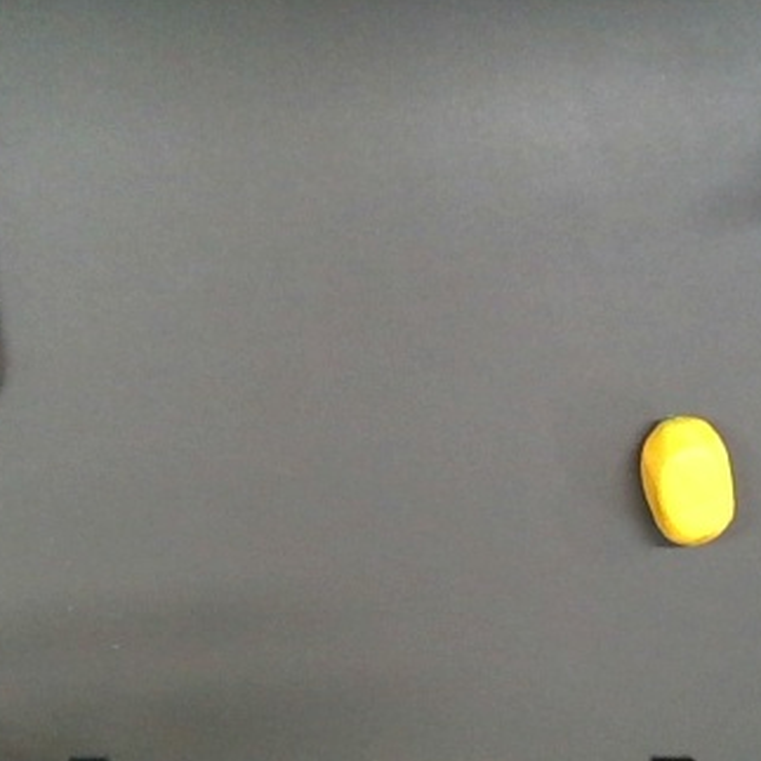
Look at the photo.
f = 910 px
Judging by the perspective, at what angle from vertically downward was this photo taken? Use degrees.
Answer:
4
